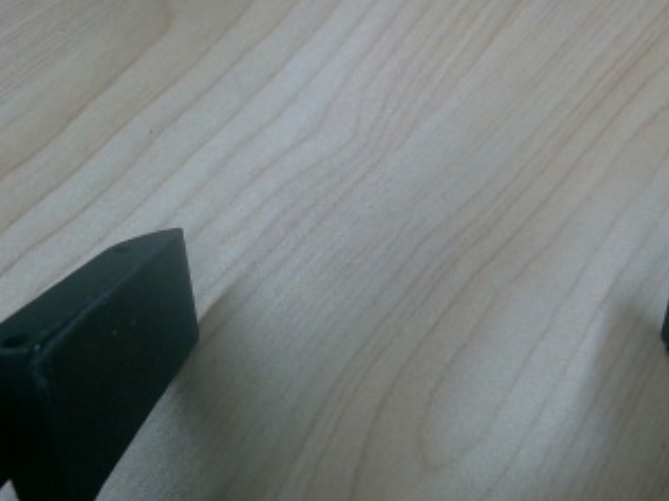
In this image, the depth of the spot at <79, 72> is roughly 15 centimetres.
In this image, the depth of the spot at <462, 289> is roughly 12 centimetres.
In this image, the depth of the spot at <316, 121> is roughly 14 centimetres.
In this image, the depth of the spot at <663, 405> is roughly 11 centimetres.
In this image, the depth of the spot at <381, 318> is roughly 12 centimetres.
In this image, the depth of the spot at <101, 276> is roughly 8 centimetres.
